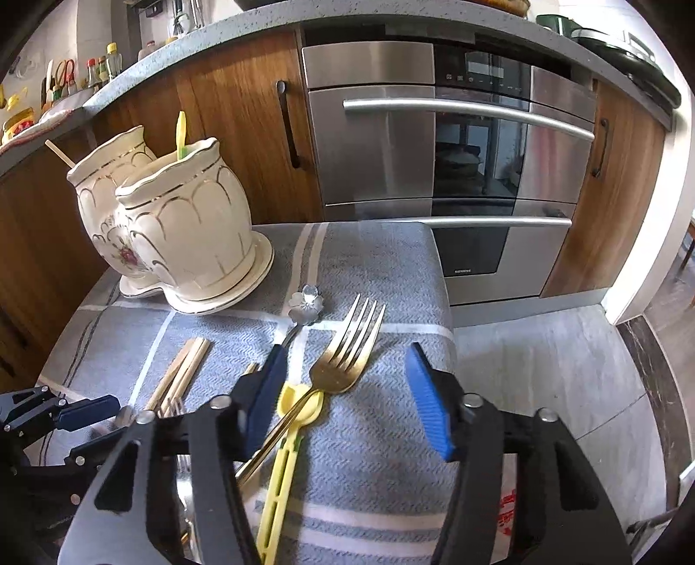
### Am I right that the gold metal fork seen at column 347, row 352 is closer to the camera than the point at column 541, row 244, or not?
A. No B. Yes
B

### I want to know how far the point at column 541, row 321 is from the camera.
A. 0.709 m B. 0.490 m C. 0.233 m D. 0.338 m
A

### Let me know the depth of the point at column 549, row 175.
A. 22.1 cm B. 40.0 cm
B

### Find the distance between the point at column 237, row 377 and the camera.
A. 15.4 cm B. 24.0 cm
A

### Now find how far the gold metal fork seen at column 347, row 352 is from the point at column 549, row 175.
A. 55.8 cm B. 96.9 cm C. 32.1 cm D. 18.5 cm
A

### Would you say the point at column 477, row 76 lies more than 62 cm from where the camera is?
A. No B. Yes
A

